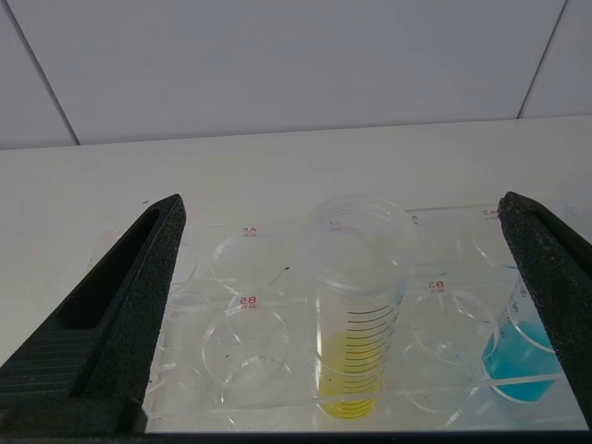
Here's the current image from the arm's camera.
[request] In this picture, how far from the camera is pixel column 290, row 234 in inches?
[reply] 10.8
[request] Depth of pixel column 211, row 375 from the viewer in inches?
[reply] 8.1
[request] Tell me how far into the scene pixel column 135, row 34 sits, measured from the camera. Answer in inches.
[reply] 11.4
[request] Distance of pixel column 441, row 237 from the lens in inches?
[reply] 10.4
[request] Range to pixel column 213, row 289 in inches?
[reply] 9.6
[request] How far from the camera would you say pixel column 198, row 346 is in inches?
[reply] 8.5
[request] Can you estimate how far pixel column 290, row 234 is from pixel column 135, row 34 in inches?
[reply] 7.2
